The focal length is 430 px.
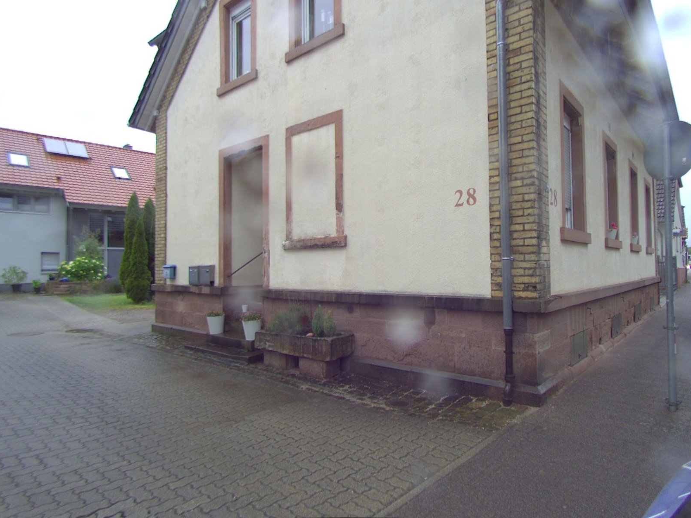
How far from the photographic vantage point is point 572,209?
6522mm

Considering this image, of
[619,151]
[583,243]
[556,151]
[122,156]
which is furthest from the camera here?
[122,156]

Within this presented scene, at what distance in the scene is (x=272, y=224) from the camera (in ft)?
25.5

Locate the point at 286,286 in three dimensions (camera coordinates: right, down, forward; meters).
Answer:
(-1.01, 0.47, 7.47)

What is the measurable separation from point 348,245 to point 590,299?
3698 mm

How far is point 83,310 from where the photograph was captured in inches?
625

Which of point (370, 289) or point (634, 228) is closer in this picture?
point (370, 289)

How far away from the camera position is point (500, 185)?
16.1 ft

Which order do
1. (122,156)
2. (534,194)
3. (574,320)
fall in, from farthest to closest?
(122,156)
(574,320)
(534,194)

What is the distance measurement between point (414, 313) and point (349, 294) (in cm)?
111

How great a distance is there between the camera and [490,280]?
5.02 m

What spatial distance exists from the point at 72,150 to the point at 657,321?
32762 mm

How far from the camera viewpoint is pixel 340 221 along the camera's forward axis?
261 inches

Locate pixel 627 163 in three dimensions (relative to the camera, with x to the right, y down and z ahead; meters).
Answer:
(6.19, -2.01, 9.27)

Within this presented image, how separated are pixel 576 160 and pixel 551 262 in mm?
2421

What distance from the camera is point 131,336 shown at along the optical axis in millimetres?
10199

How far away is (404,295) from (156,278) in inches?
290

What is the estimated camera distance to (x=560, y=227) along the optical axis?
5.40 metres

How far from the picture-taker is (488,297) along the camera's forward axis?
4.96 meters

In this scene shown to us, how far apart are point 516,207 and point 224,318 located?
5994 millimetres

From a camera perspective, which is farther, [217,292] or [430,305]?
[217,292]

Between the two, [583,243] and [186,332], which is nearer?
[583,243]

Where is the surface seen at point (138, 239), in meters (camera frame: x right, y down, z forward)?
(-8.29, -0.76, 17.34)
